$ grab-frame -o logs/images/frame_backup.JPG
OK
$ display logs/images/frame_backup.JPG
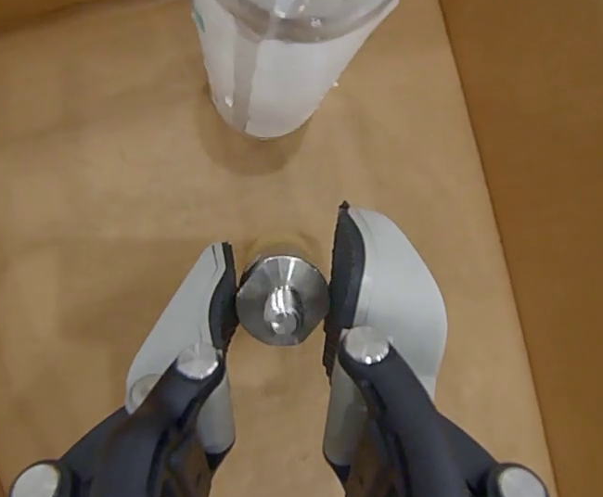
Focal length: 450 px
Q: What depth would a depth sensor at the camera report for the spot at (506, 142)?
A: In camera coordinates, the spot at (506, 142) has a depth of 156 mm.
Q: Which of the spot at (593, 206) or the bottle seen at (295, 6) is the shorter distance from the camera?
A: Of the spot at (593, 206) and the bottle seen at (295, 6), the lower depth value goes to the bottle seen at (295, 6).
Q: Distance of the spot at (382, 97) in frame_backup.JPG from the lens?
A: Seen from the camera, the spot at (382, 97) in frame_backup.JPG lies at a depth of 167 mm.
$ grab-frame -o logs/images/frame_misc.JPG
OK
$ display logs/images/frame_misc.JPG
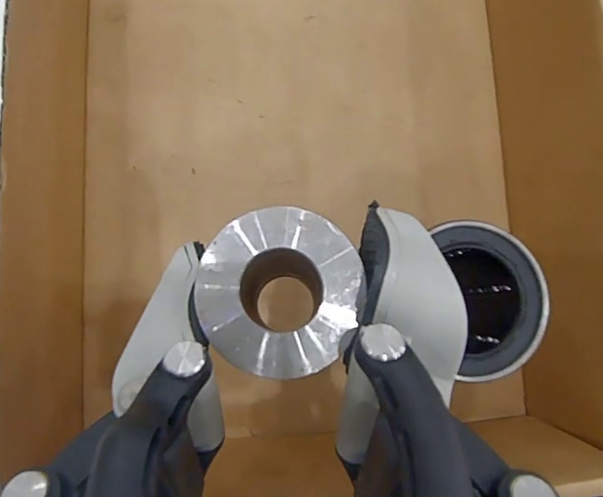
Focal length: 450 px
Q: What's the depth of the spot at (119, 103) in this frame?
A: In this image, the depth of the spot at (119, 103) is roughly 209 mm.
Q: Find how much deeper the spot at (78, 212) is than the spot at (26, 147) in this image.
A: The depth gap between the spot at (26, 147) and the farther spot at (78, 212) is 41 mm.
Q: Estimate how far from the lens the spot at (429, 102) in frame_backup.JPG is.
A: The image puts the spot at (429, 102) in frame_backup.JPG at a depth of 169 mm.
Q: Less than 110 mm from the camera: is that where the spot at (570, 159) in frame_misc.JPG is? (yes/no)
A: No
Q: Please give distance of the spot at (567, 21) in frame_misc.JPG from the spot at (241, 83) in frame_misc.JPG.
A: Taking depth into account, the spot at (567, 21) in frame_misc.JPG and the spot at (241, 83) in frame_misc.JPG are 144 mm apart.
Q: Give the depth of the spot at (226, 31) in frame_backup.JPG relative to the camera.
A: The distance from the camera to the spot at (226, 31) in frame_backup.JPG comes out to 81 mm.
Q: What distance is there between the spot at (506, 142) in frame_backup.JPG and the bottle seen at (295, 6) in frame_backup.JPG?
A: The straight-line distance between the spot at (506, 142) in frame_backup.JPG and the bottle seen at (295, 6) in frame_backup.JPG is 115 mm.
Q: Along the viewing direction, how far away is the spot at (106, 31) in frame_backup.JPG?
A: The camera is separated from the spot at (106, 31) in frame_backup.JPG by 152 mm.
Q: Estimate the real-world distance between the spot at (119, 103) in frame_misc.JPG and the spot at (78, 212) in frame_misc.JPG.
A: The spot at (78, 212) in frame_misc.JPG lies at a distance from the spot at (119, 103) in frame_misc.JPG of about 57 mm.
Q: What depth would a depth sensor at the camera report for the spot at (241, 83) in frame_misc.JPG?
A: From where the picture was taken, the spot at (241, 83) in frame_misc.JPG is about 214 mm away.
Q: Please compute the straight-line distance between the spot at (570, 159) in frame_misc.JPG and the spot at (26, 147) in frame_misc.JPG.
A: The 3D distance between the spot at (570, 159) in frame_misc.JPG and the spot at (26, 147) in frame_misc.JPG comes to 208 mm.
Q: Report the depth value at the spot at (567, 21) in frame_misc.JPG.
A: The spot at (567, 21) in frame_misc.JPG lies at roughly 175 mm from the camera.
